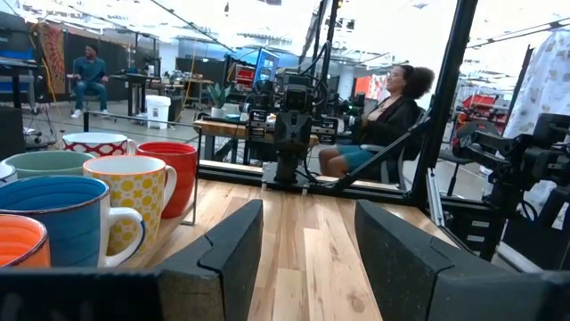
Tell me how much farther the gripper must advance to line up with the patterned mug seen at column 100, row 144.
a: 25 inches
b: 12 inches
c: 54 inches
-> b
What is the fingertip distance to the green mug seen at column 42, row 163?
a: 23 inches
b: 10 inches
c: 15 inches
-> c
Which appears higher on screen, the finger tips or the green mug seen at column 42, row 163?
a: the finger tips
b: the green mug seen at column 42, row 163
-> b
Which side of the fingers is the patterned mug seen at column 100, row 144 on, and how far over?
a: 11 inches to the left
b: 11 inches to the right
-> a
